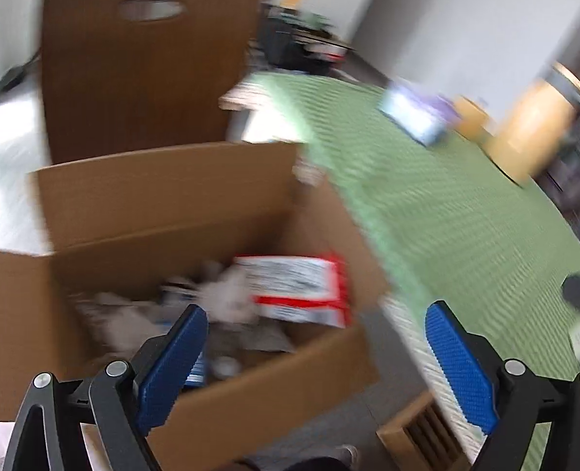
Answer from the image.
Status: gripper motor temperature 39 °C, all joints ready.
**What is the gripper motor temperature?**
39 °C

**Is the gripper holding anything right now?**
No, the gripper's jaws are open with nothing held between them.

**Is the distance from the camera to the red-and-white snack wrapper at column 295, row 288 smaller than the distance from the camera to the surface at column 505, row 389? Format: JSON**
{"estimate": false}

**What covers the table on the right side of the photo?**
The table is covered with a green cloth or sheet.

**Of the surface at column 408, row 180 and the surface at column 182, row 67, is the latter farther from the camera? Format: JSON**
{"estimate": true}

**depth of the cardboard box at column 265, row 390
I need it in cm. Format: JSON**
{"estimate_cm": 24.0}

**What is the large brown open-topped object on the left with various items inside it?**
A cardboard box

